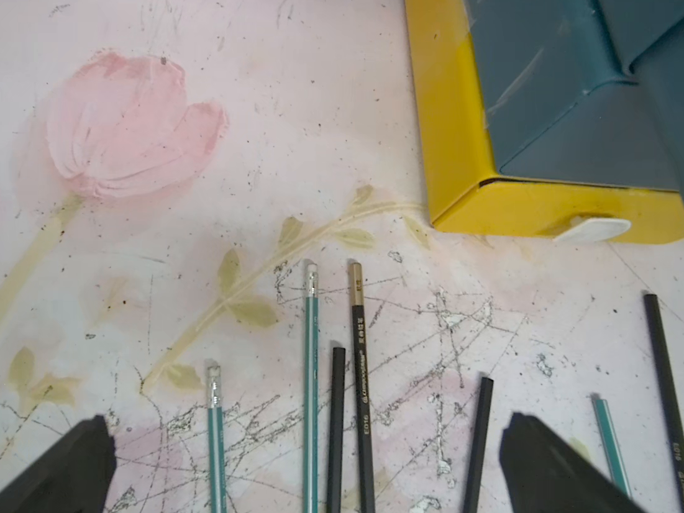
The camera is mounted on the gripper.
Q: Is it a move to the right to line the TCP up with the plain black pencil at 338,351? Yes or no?
A: yes
Q: Report fingertip-to-teal pencil at 214,369 range. Give it in inches.
A: 5.7
Q: What's the approach distance from the fingertips to the yellow lowest drawer at 479,202 (inches)?
A: 6.1
Q: Gripper aimed at the yellow lowest drawer at 479,202, within 1.9 inches? Yes or no?
A: no
Q: From the tips of the fingers, how far forward along the approach axis is the plain black pencil at 338,351 (inches)?
A: 4.6
